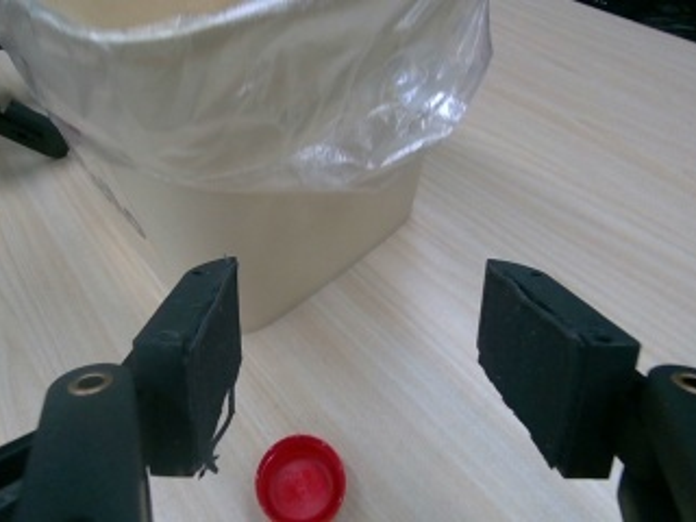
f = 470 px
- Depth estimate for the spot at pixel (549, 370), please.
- Maybe 0.079 m.
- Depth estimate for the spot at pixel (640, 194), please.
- Maybe 0.288 m.
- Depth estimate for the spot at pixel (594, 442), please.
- Maybe 0.075 m.
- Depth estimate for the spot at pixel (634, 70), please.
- Maybe 0.377 m.
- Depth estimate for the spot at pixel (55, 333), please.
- Maybe 0.217 m.
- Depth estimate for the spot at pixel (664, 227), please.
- Maybe 0.271 m.
